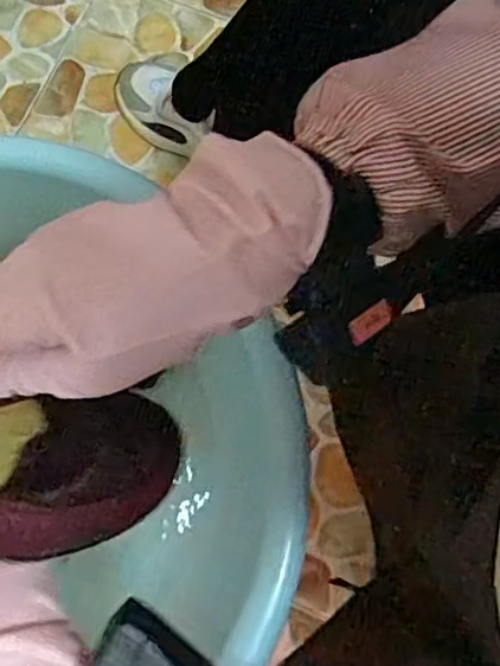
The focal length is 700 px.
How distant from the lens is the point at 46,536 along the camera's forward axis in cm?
32.5

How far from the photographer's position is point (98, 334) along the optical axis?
10.74 inches

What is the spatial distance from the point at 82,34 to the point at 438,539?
26.79 inches

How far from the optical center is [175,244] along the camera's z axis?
27.5 centimetres

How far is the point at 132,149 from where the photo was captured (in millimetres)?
808

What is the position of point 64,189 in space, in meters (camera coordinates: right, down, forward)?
(-0.140, -0.109, 0.507)

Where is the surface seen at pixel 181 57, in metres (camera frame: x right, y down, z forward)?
(-0.081, -0.336, 0.807)

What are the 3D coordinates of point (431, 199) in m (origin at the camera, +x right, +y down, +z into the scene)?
(0.072, -0.056, 0.294)

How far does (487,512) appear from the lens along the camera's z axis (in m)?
0.426

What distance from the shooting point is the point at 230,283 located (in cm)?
28.1

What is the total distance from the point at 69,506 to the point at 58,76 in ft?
2.074

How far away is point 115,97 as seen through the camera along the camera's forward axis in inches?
31.26

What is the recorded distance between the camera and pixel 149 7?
82.3cm

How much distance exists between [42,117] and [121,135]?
9.9cm

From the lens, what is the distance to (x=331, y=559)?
0.764 metres

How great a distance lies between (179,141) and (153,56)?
0.142 meters

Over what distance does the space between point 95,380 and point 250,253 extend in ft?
0.265
